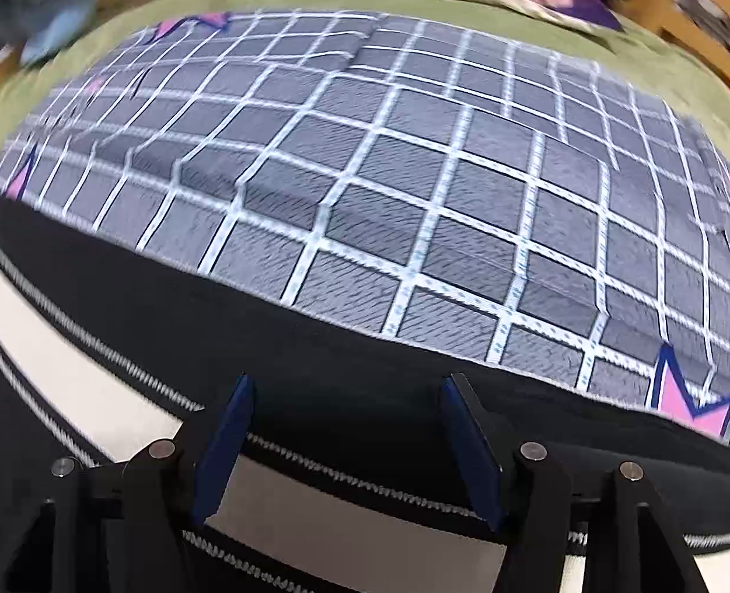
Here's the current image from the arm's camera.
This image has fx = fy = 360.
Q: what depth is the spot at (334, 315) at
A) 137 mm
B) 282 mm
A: A)
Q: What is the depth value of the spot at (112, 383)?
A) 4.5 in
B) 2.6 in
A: A)
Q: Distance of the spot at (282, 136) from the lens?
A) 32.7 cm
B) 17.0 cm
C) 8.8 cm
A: B)
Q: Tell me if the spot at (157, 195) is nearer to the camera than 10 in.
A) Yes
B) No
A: A)
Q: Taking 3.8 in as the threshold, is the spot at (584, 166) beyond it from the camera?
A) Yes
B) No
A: A)
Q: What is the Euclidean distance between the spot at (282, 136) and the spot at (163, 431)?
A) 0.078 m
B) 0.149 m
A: B)
